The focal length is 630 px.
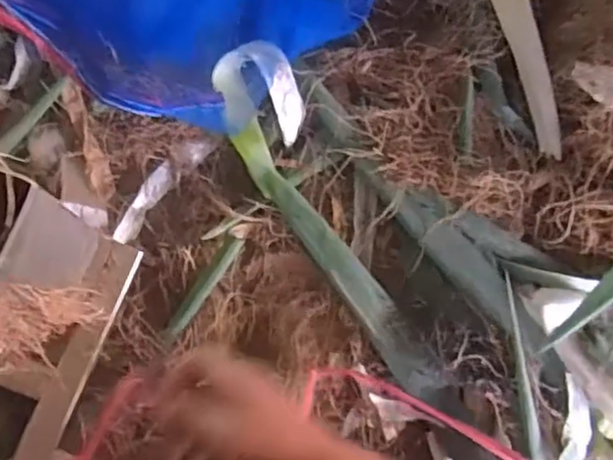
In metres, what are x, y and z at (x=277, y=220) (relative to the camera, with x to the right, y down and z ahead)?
(-0.027, -0.008, 0.575)

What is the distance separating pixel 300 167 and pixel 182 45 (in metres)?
0.150

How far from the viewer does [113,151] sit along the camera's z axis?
55.9 centimetres

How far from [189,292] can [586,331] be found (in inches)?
14.26

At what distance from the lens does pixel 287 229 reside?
22.73 inches

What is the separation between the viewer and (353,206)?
23.52 inches

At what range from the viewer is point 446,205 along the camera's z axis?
0.584 meters

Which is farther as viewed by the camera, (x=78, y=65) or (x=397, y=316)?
(x=397, y=316)

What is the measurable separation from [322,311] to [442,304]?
10.7cm

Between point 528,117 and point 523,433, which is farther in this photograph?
point 528,117

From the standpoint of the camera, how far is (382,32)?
2.001 ft

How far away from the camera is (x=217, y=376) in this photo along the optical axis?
41.2cm

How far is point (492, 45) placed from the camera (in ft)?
1.978

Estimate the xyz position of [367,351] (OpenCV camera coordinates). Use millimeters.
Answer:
(55, 111, 581)

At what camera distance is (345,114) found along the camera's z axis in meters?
0.584

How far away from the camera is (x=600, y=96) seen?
1.785 feet

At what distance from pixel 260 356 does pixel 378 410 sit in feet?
0.386

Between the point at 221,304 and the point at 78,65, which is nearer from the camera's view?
the point at 78,65

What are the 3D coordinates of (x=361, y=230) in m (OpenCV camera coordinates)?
(0.051, 0.000, 0.595)

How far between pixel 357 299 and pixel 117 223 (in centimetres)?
22.3

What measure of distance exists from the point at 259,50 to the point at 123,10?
0.377 feet
